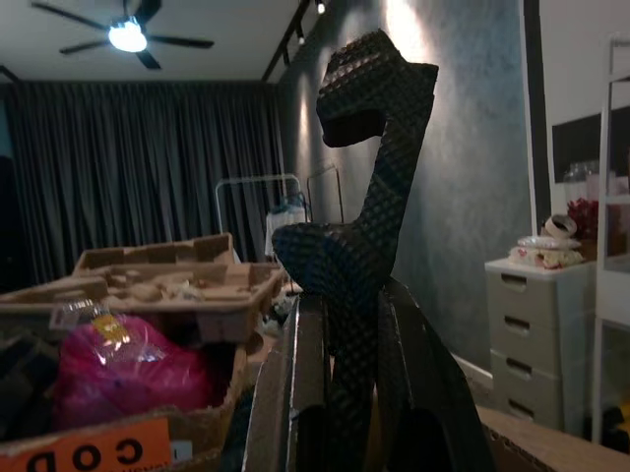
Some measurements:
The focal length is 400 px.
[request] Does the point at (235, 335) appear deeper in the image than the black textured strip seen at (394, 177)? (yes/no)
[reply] yes
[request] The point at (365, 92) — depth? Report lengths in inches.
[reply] 4.4 in
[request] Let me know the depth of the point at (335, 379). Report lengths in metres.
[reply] 0.087 m
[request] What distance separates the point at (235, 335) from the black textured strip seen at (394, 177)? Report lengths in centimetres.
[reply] 39.6 cm
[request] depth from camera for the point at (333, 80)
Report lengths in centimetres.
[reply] 11.8 cm
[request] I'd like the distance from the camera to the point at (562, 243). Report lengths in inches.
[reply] 47.1 in
